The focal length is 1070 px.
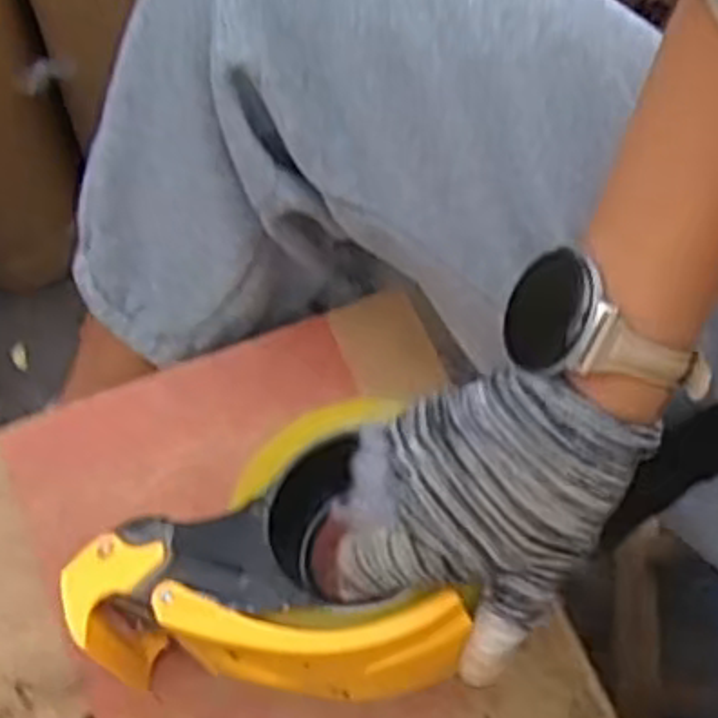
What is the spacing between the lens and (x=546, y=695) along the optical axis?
47.0 centimetres

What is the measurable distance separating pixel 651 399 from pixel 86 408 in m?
0.276

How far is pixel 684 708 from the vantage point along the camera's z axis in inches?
26.72

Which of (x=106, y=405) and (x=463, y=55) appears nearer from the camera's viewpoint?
(x=463, y=55)

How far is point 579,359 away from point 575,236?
8.3 centimetres

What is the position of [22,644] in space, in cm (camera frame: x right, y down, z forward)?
(-14.9, 12.7, 46.0)

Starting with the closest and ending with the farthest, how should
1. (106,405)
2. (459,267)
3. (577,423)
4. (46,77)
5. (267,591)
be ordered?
(577,423) < (267,591) < (459,267) < (106,405) < (46,77)

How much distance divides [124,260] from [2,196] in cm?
17.8

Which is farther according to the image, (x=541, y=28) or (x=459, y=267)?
(x=459, y=267)

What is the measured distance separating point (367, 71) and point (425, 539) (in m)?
0.173

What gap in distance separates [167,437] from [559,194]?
0.218m

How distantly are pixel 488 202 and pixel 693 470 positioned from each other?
140mm

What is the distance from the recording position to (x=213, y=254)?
0.490m

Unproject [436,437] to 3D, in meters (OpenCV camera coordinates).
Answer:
(0.027, 0.028, 0.381)

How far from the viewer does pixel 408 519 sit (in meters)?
0.370

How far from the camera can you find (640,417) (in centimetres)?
35.9

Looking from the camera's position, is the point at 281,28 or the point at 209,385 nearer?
the point at 281,28

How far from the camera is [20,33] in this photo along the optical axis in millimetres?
565

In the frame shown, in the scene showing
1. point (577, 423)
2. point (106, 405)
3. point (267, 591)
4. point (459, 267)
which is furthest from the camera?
point (106, 405)

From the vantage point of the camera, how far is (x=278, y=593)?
394mm

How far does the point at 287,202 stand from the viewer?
1.457 ft

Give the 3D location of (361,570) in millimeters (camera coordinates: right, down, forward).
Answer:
(1, 74, 370)

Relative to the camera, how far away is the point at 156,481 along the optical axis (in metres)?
0.498
